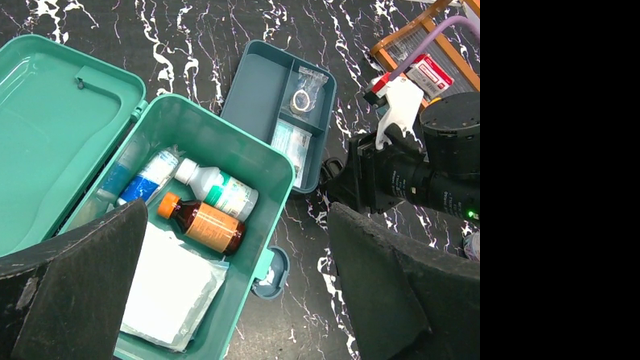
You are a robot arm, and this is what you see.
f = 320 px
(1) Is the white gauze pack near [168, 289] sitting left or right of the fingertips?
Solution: Left
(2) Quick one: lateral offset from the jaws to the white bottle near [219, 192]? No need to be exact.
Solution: Left by 2 centimetres
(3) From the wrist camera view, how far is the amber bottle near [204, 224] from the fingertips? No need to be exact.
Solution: 21 centimetres
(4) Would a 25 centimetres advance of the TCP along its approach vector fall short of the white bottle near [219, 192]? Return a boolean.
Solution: False
